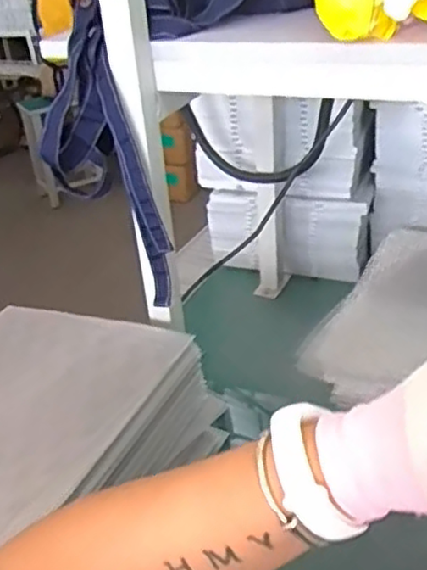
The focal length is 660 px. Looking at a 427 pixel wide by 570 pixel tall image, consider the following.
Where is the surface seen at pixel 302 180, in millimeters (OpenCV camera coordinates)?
(134, -158, 1018)

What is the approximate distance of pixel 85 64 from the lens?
2.087 ft

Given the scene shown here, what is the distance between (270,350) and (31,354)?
523 mm

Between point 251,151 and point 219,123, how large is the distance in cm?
7.0

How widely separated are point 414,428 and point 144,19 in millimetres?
481

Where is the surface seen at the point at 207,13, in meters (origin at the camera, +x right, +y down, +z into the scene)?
(-0.007, -0.264, 0.658)

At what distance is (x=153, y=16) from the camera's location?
622 mm

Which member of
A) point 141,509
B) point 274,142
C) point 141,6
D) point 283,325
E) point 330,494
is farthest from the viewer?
point 283,325

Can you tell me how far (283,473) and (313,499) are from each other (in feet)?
0.059

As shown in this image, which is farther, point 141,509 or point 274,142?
point 274,142

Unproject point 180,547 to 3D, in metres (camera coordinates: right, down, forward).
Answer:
(-0.017, 0.133, 0.330)

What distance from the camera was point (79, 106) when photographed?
2.167ft

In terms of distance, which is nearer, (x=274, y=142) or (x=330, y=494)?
(x=330, y=494)

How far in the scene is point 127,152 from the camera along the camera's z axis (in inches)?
26.39

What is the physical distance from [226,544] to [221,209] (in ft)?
2.649

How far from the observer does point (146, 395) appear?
661 mm

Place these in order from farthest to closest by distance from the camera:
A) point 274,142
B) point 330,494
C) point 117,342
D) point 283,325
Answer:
1. point 283,325
2. point 274,142
3. point 117,342
4. point 330,494

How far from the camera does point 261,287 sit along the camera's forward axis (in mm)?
1083

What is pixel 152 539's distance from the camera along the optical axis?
1.105 feet

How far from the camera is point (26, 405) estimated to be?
643 mm

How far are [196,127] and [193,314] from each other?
0.326m

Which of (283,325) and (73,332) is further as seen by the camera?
(283,325)

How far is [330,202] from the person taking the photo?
101.8 centimetres
